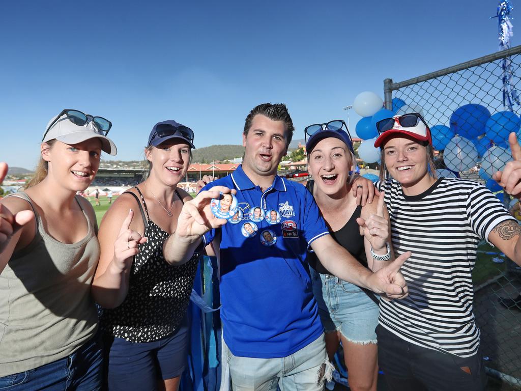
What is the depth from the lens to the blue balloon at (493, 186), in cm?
498.4
